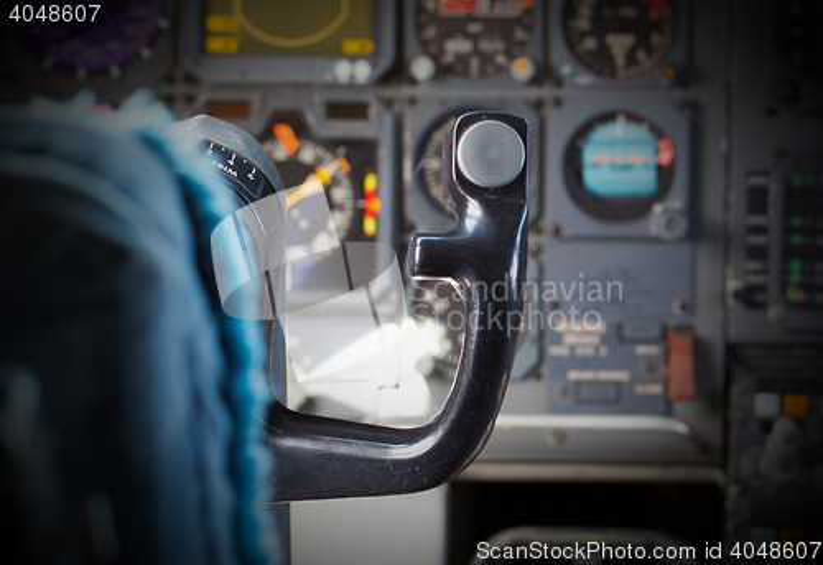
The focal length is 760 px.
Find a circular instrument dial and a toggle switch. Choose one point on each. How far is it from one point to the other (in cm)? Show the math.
Circular instrument dial: pixel (313, 195), depth ≈ 49.8 cm
Toggle switch: pixel (680, 364), depth ≈ 48.8 cm
Difference across the image ≈ 26.2 cm
Depth difference = 49.8 - 48.8 = 1.0 cm
Straight-line distance = sqrt(difference across the image^2 + depth difference^2) = sqrt(26.2^2 + 1.0^2) = 26.2 cm
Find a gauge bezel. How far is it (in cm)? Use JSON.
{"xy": [563, 191], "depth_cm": 50.6}
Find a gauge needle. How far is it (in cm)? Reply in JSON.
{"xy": [313, 183], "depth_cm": 50.1}
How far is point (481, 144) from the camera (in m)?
0.212
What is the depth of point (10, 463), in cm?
19.1
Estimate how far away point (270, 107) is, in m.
0.504
